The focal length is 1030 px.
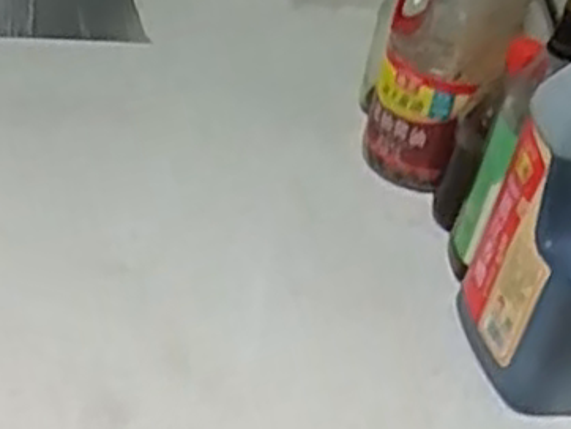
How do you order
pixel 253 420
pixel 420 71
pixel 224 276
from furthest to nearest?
pixel 420 71 > pixel 224 276 > pixel 253 420

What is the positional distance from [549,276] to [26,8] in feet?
2.40

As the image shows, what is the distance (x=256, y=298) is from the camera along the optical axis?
842 mm

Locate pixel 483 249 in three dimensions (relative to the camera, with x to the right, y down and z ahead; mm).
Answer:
(154, 28, 814)

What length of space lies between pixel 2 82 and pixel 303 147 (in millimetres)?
325

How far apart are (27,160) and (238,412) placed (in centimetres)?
37.9

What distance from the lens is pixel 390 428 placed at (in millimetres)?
734

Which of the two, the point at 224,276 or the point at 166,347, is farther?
the point at 224,276

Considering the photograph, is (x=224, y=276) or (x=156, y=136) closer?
(x=224, y=276)

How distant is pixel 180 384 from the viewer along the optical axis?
740 millimetres

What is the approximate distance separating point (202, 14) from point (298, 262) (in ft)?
1.91

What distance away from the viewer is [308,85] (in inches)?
45.64

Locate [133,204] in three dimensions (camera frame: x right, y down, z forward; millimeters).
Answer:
(-139, -9, 934)

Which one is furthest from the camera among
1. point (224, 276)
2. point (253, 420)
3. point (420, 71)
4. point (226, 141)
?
point (226, 141)

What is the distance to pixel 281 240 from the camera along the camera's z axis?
0.93 meters

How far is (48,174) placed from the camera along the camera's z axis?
95.8cm

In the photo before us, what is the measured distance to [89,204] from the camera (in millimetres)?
928

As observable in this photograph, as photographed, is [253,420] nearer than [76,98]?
Yes

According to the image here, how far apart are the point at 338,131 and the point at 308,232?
16.7cm

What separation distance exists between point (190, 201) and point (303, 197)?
10.9cm

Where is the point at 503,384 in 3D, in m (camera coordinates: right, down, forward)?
(0.162, 0.126, 0.769)

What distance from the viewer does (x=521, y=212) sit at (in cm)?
74.5

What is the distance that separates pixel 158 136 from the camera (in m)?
1.04
